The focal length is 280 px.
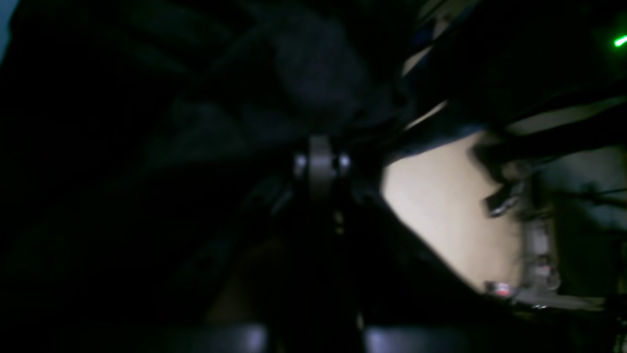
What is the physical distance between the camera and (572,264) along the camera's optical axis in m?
1.579

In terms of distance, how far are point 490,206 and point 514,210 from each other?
0.219 meters

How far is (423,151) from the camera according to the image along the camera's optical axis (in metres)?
1.005

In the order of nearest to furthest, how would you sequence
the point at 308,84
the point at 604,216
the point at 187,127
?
the point at 187,127, the point at 308,84, the point at 604,216

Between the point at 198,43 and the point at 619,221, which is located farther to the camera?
the point at 619,221

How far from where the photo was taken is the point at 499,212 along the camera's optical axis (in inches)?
57.07

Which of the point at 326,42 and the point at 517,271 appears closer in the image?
the point at 326,42

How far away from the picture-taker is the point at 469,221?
4.442ft

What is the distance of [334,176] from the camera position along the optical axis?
4.10 inches

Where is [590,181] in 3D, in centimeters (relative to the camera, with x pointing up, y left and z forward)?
(-3.8, -203.4, 194.0)

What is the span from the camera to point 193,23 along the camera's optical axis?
0.469 feet

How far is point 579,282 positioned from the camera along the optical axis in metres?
1.573

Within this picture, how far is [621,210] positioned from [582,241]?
2.136 feet

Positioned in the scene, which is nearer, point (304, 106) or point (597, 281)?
point (304, 106)

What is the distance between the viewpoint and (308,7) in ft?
0.618

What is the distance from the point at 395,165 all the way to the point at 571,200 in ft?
4.779

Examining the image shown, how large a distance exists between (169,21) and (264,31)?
0.052 metres

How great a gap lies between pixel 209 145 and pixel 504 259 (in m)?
1.726

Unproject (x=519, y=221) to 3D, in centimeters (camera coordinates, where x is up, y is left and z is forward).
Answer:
(-25.9, -118.1, 153.3)

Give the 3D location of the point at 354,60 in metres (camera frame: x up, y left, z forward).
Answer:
(0.082, -0.029, 0.194)

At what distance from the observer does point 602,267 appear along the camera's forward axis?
1.703 metres

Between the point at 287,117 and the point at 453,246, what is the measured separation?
1361 millimetres

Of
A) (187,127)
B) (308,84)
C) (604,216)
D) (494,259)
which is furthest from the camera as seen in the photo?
(604,216)
